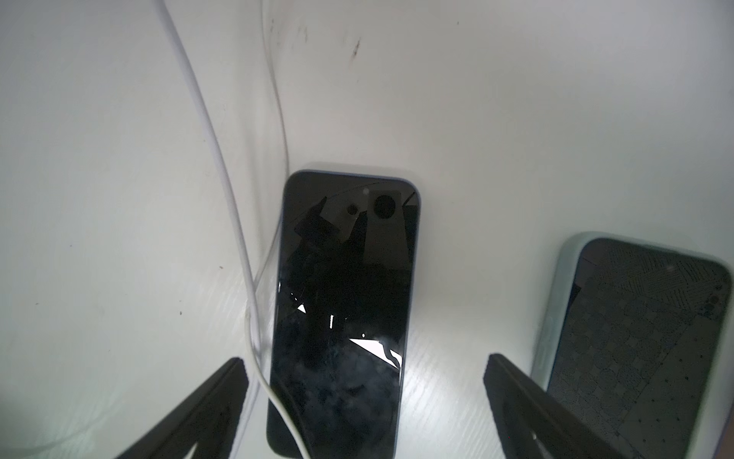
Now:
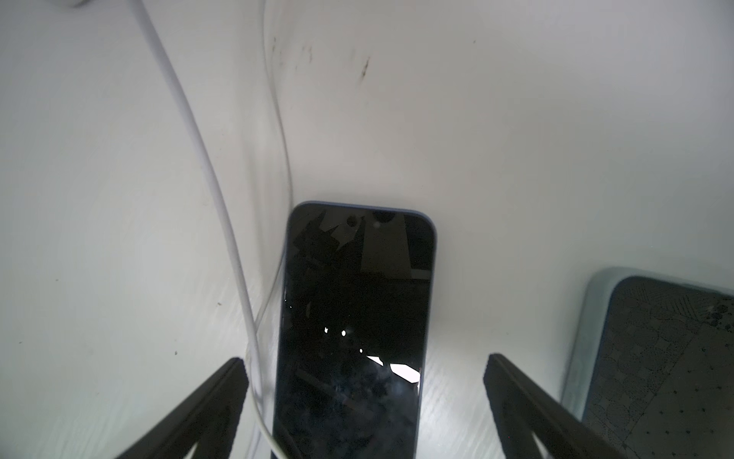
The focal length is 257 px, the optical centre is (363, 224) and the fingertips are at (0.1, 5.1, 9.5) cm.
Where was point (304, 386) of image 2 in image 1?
[299, 340]
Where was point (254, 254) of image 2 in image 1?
[252, 222]
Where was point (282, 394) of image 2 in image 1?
[278, 349]
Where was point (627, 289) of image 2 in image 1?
[595, 250]
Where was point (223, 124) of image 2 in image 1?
[224, 100]
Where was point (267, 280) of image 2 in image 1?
[264, 245]
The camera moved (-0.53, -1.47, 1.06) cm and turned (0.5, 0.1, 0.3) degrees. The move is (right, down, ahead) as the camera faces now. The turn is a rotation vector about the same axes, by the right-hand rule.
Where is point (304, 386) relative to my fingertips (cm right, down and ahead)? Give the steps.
Match in image 1: (299, 340)
Lens distortion: small
With the camera's turn undone = (299, 340) rotated by (-0.5, -0.1, -0.3) degrees = (299, 343)
Disparity in y = 343 - 386 = -43 px
Pixels from centre = 343 - 224 = 119 px
Depth = (focal length * move down - pixels from centre * move ahead) / disparity = (257 * (-1.47) - 119 * 1.06) / (-43) = (-377.79 - 126.14) / (-43) = -503.93 / (-43) = 11.7 cm
Right of the camera ~ -2.7 cm
Down from the camera ~ 6.9 cm
Offset = (right, down, depth) - fingertips = (-2.7, 6.9, 11.7) - (0.1, 5.1, 9.5) = (-2.8, 1.8, 2.2) cm
Between the fingers? no
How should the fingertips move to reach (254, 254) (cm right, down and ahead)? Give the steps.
Match in image 1: (252, 222)
Lens distortion: small
With the camera's turn undone = (252, 222) rotated by (-0.5, -0.1, -0.3) degrees = (251, 225)
Disparity in y = 225 - 254 = -29 px
Pixels from centre = 225 - 224 = 1 px
Depth = (focal length * move down - pixels from centre * move ahead) / disparity = (257 * (-1.47) - 1 * 1.06) / (-29) = (-377.79 - 1.06) / (-29) = -378.85 / (-29) = 13.1 cm
Right of the camera = (x - centre x) * depth / focal length = (254 - 363) * 13.1 / 257 = -5.6 cm
Down from the camera = (y - centre y) * depth / focal length = (254 - 224) * 13.1 / 257 = 1.5 cm
Offset = (right, down, depth) - fingertips = (-5.6, 1.5, 13.1) - (0.1, 5.1, 9.5) = (-5.7, -3.6, 3.6) cm
Between the fingers? no
